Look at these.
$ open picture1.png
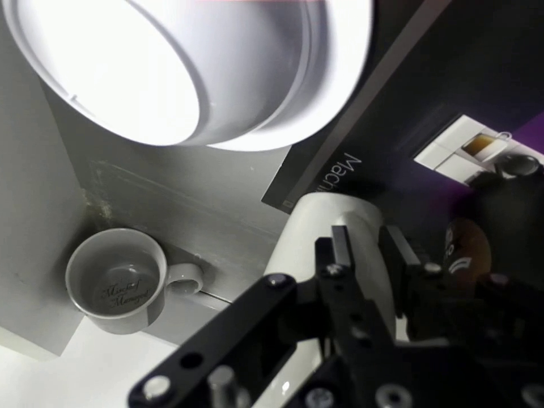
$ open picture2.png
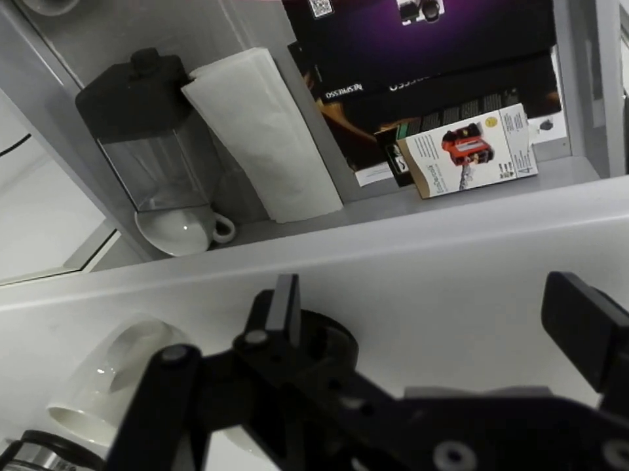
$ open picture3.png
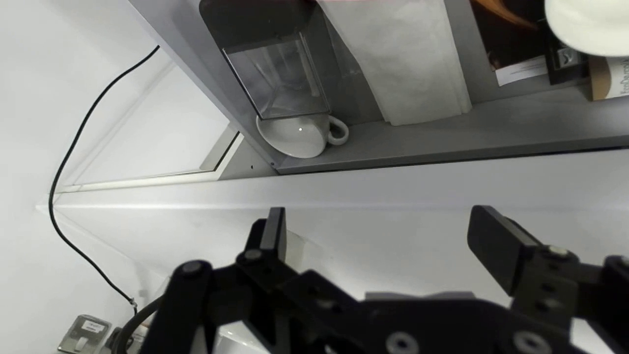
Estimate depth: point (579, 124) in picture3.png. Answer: About 28.8 centimetres.
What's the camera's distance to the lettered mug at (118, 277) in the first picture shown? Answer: It's 45.6 centimetres away.
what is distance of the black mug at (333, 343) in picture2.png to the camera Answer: That's 30.9 centimetres.
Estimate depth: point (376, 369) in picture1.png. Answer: Roughly 7.6 centimetres.
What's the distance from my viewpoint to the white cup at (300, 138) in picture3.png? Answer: I'd say 47.0 centimetres.
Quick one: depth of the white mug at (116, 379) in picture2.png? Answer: Approximately 36.2 centimetres.
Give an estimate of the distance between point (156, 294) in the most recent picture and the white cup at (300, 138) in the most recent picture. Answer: approx 75.8 centimetres
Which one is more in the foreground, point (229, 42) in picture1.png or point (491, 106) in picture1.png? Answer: Point (229, 42) in picture1.png is nearer.
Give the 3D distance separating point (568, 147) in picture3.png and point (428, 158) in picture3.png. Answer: roughly 11.9 centimetres
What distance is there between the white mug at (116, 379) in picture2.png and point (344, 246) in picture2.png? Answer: Roughly 21.3 centimetres in a straight line.
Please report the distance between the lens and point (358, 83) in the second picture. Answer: Somewhere near 42.2 centimetres.
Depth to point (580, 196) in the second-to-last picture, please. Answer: 25.3 centimetres or so.
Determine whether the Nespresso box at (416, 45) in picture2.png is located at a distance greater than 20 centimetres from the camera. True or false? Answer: true
